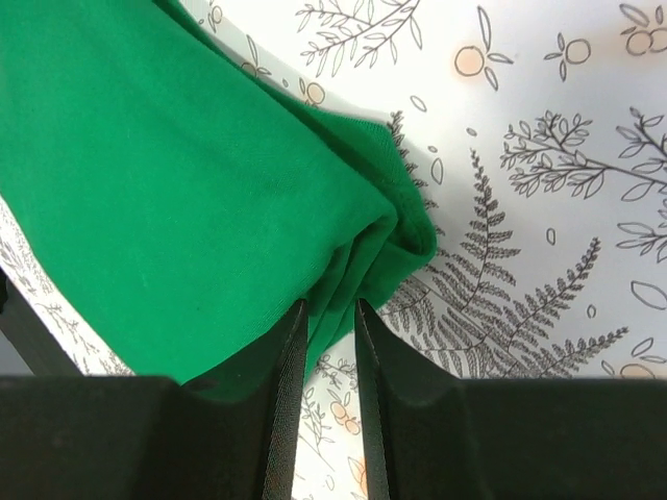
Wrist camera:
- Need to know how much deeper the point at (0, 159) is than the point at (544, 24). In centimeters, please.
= 16.2
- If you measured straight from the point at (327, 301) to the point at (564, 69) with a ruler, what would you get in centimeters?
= 10.1
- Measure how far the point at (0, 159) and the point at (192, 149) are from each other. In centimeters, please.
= 19.9
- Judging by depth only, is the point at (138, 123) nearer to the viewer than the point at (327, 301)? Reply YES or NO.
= NO.
